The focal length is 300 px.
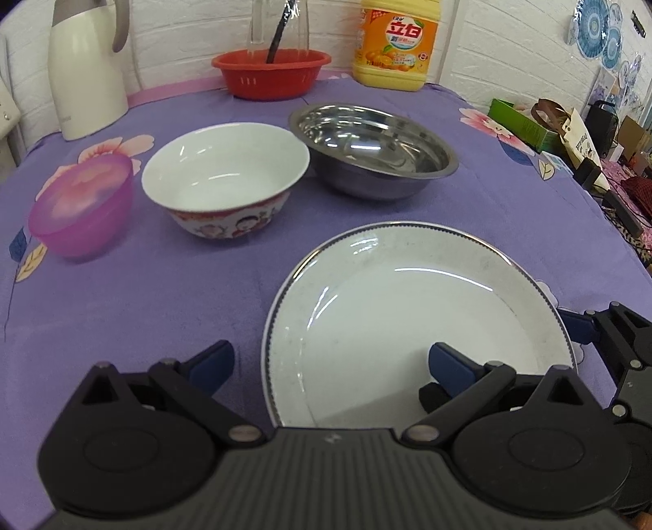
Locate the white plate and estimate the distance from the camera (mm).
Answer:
(408, 310), 174 mm

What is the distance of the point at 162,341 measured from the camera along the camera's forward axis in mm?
150

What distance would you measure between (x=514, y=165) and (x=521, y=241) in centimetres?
17.3

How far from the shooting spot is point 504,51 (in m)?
0.575

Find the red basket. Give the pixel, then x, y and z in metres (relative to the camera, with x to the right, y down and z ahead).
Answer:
(271, 73), at (-0.087, -0.266, 0.342)

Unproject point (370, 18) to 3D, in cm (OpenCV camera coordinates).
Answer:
(5.9, -43.4, 38.6)

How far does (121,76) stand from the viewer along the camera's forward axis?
319 mm

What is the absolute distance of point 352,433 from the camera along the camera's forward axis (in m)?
0.060

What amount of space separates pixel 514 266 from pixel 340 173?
0.453 feet

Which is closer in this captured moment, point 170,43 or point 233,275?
point 233,275

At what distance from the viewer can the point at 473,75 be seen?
62.8cm

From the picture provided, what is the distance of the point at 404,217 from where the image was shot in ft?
0.787

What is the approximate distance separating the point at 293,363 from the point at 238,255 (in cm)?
9.3

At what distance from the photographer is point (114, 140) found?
11.63 inches

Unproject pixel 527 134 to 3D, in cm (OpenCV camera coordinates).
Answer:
(51.4, -36.6, 64.1)

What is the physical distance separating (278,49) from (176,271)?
1.229 ft

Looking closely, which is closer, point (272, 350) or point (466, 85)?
point (272, 350)

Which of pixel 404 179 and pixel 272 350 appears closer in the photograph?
pixel 272 350

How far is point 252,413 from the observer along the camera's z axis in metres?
0.133

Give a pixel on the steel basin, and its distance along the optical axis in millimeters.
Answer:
[375,147], 269 millimeters

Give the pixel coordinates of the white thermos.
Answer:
(86, 69)

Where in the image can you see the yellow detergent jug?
(393, 45)

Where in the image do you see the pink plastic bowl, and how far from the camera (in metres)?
[82, 204], 0.212 metres
